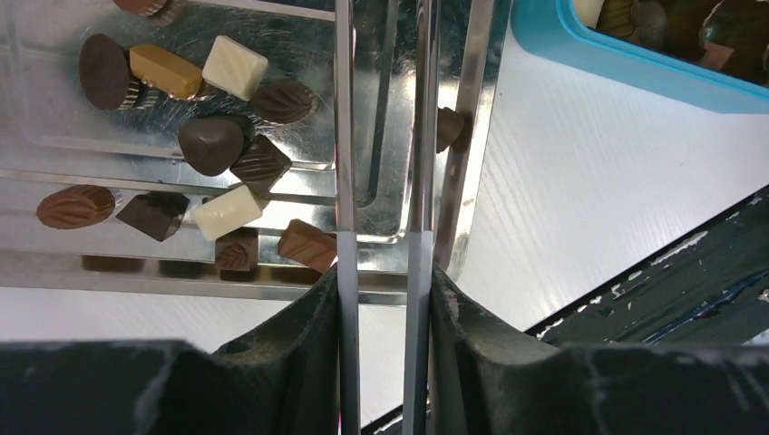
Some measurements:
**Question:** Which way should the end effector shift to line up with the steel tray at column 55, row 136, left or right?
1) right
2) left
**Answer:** 2)

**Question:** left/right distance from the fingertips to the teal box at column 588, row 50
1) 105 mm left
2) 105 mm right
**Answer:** 2)

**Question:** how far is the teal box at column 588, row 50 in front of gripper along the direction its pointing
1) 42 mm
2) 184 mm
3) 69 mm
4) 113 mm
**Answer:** 4)

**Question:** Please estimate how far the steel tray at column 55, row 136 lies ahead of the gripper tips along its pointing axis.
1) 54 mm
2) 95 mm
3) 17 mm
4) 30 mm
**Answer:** 2)

